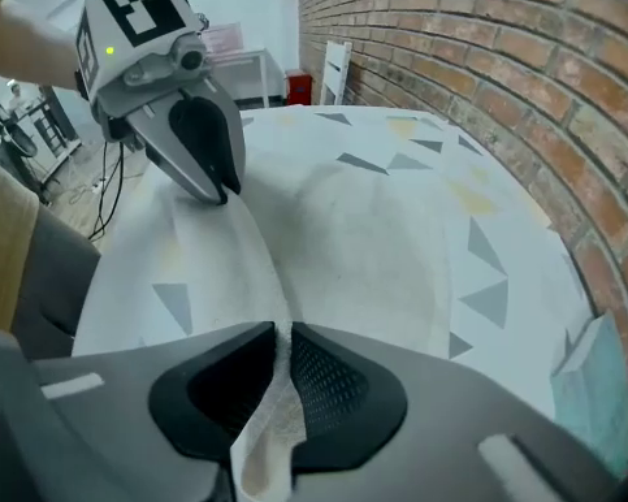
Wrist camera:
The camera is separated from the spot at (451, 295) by 15.1 centimetres.
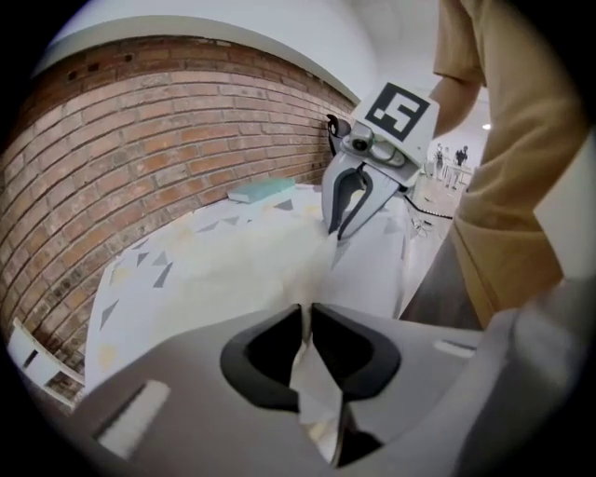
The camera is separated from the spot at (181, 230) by 33.1 centimetres.
